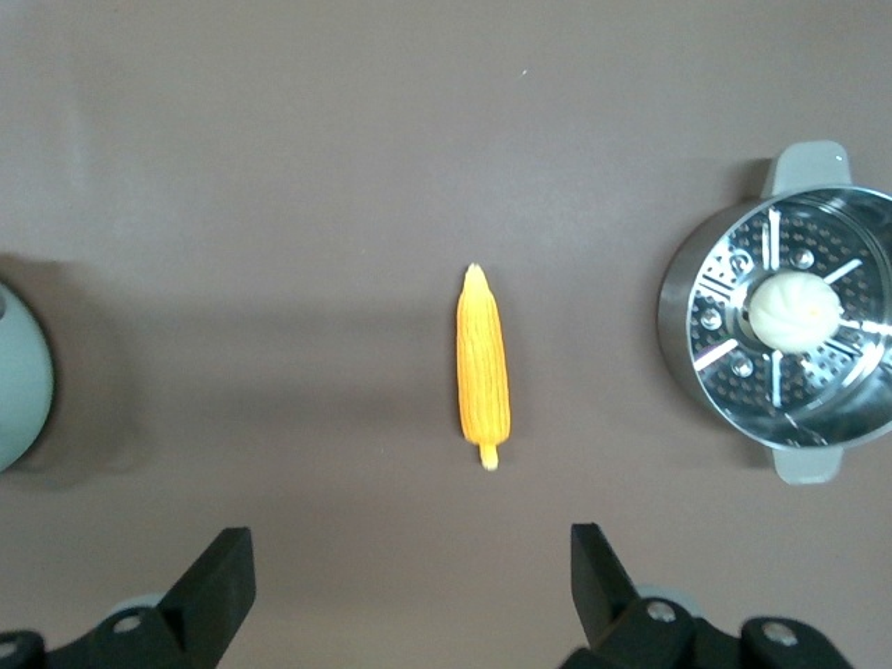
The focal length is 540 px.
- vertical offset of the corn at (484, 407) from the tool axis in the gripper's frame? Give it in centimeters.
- 5.2 centimeters down
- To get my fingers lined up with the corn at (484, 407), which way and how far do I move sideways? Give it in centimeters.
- 4.8 centimeters to the right
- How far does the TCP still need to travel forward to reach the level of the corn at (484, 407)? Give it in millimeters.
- approx. 363 millimeters
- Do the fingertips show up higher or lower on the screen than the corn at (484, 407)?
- lower
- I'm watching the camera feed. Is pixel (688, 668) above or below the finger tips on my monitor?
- below
